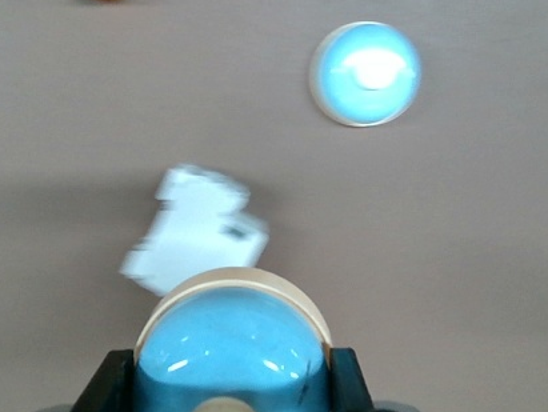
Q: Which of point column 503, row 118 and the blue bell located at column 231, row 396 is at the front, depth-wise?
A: the blue bell located at column 231, row 396
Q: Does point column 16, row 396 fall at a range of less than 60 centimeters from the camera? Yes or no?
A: yes
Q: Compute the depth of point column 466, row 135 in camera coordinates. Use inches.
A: 13.2 inches
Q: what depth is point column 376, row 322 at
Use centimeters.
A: 36.1 centimeters
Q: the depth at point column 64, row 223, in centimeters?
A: 34.5 centimeters
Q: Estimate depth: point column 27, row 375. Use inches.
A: 14.5 inches
